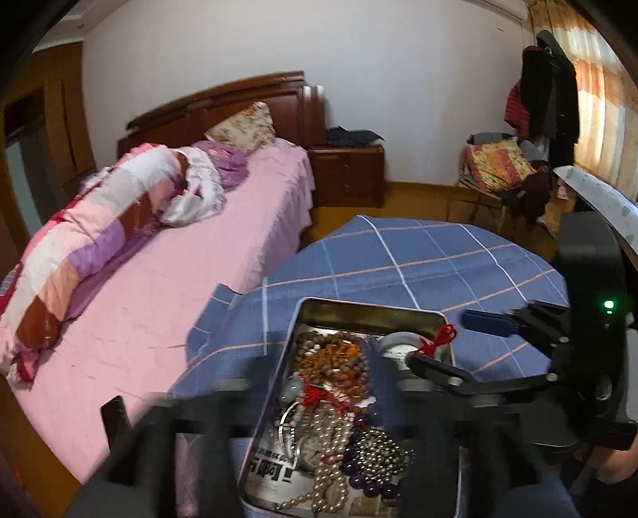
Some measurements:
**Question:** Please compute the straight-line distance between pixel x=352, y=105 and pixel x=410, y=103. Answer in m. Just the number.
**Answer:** 0.485

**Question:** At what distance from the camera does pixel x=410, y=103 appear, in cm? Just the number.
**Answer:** 154.8

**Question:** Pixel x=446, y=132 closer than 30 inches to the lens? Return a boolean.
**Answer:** false

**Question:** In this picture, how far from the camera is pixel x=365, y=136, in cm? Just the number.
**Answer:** 161.2

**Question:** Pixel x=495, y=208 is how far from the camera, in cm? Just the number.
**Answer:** 124.5

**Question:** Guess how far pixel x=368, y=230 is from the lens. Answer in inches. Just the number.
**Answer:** 15.7

